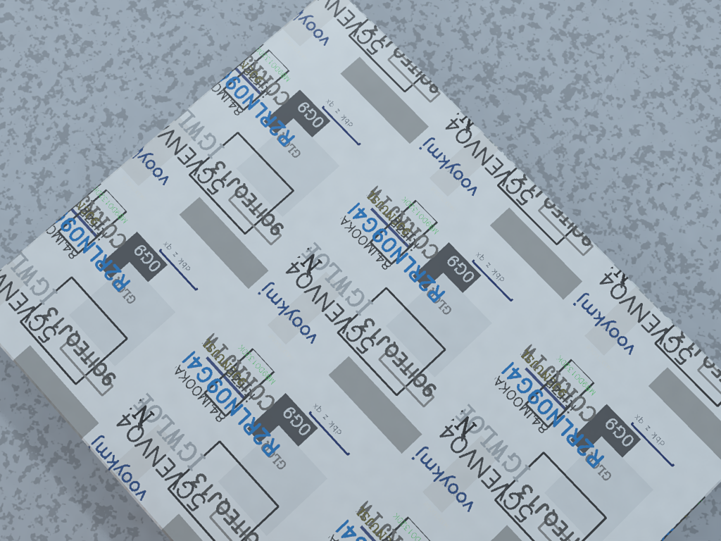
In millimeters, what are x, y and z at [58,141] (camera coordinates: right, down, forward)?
(-113, -48, 426)

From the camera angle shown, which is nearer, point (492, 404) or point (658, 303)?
point (492, 404)

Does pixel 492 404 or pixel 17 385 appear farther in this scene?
pixel 17 385

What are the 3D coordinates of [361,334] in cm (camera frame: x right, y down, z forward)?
(0.0, 2.1, 38.2)

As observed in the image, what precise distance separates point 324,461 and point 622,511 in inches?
3.86

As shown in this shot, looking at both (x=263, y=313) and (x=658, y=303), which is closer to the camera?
(x=263, y=313)

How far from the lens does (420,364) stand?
1.246 ft

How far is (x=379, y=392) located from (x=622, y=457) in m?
0.082

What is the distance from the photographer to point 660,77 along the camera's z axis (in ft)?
1.421

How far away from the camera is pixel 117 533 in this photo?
397 millimetres

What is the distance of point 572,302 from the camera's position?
1.262 feet

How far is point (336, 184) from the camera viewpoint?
0.393 metres

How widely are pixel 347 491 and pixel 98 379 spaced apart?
9.0 cm

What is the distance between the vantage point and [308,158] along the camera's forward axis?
39.4 centimetres

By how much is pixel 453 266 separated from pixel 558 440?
67 millimetres

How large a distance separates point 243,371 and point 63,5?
0.542ft

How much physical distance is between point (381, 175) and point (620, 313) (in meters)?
0.094

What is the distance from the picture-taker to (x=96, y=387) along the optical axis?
14.86 inches

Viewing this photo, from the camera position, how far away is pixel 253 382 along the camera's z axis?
378mm

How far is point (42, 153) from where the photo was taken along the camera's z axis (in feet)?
1.395

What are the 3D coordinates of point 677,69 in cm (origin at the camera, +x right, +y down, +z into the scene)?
(12.1, -7.6, 43.4)
